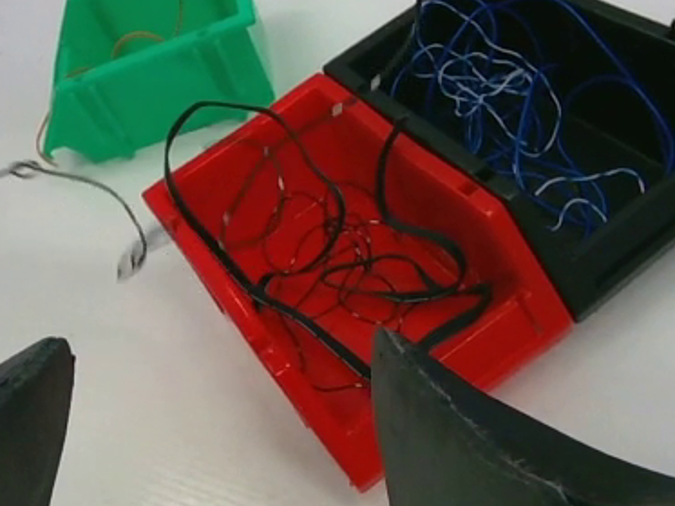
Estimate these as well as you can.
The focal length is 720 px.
Need to know: does aligning with the green bin at pixel x=122, y=84 require a leftward move of the jaws?
a. No
b. Yes
Answer: b
How far is the black bin at pixel x=672, y=190 from the end of the gripper fingers?
a. 0.181 meters
b. 0.264 meters
c. 0.124 meters
Answer: b
